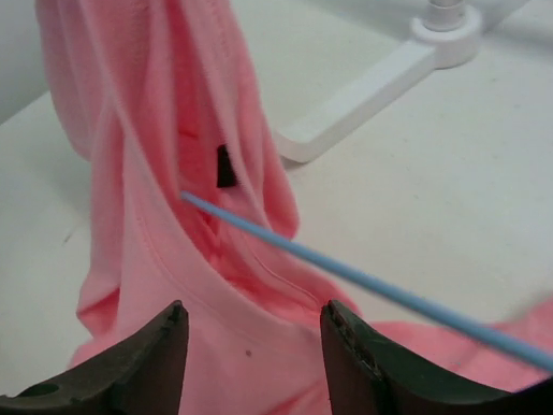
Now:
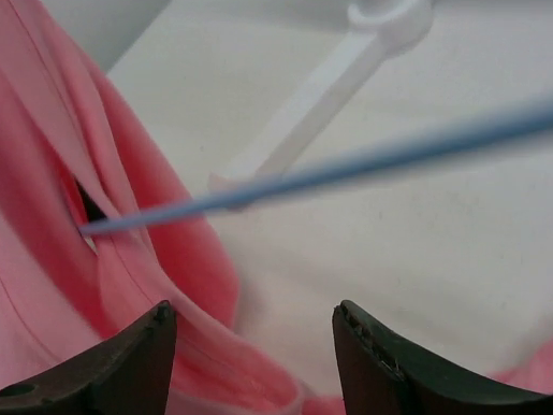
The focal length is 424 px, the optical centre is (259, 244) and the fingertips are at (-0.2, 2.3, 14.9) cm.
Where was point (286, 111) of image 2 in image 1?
[347, 93]
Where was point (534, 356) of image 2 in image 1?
[529, 313]
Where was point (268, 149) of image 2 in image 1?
[328, 122]
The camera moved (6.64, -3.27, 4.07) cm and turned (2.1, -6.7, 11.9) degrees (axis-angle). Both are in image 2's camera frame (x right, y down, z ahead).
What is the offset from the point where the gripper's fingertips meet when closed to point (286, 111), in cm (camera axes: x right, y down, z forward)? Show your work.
Same point in image 1: (347, 93)
Lens distortion: small
Corrected for the turn = (347, 93) rotated by (-2.1, 6.7, -11.9) degrees = (366, 86)
Parallax in x = 366 - 286 = 80 px
Pixels from centre = 366 - 259 = 107 px
Depth = (focal length * move right - pixels from centre * move ahead) / parallax = (424 * 6.64 - 107 * 4.07) / 80 = (2815.36 - 435.49) / 80 = 2379.87 / 80 = 29.7 cm
Right of the camera = (x - centre x) * depth / focal length = (286 - 259) * 29.7 / 424 = 1.9 cm
Down from the camera = (y - centre y) * depth / focal length = (111 - 244) * 29.7 / 424 = -9.3 cm
Offset = (right, down, depth) - fingertips = (1.9, -9.3, 29.7) - (-0.2, 2.3, 14.9) = (2.1, -11.6, 14.8) cm
Would closing now pinch that exact spot? no
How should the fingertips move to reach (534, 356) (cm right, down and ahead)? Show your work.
Same point in image 1: (529, 313)
Lens distortion: small
Corrected for the turn = (529, 313) rotated by (-2.1, 6.7, -11.9) degrees = (617, 268)
Parallax in y = 268 - 356 = -88 px
Pixels from centre = 268 - 244 = 24 px
Depth = (focal length * move down - pixels from centre * move ahead) / parallax = (424 * (-3.27) - 24 * 4.07) / (-88) = (-1386.48 - 97.68) / (-88) = -1484.16 / (-88) = 16.9 cm
Right of the camera = (x - centre x) * depth / focal length = (534 - 259) * 16.9 / 424 = 11.0 cm
Down from the camera = (y - centre y) * depth / focal length = (356 - 244) * 16.9 / 424 = 4.5 cm
Offset = (right, down, depth) - fingertips = (11.0, 4.5, 16.9) - (-0.2, 2.3, 14.9) = (11.2, 2.2, 2.0) cm
Would closing now pinch that exact spot? no
